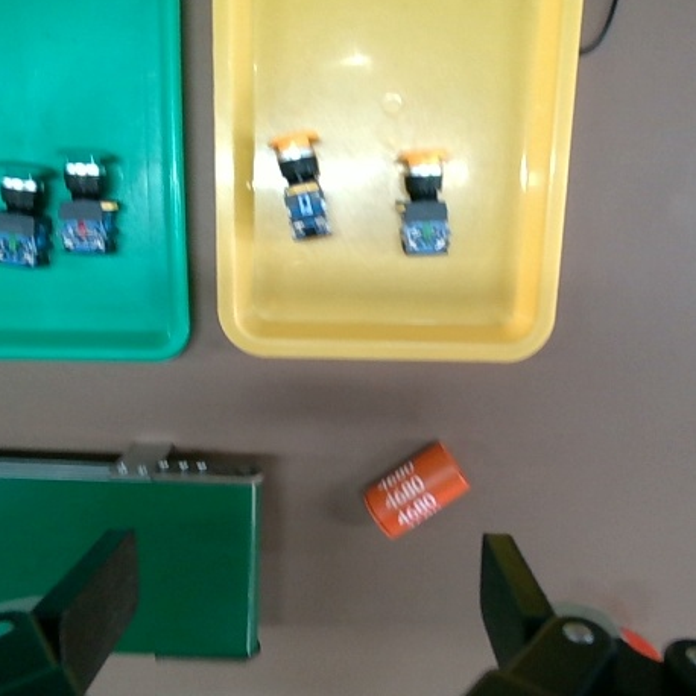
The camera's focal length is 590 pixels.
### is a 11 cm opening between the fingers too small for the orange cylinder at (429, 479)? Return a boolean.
false

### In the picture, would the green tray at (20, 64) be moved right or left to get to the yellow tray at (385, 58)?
right

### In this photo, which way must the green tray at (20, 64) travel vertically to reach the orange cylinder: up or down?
down

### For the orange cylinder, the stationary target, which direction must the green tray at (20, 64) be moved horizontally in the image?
right

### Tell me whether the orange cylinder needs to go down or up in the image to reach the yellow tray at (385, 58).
up

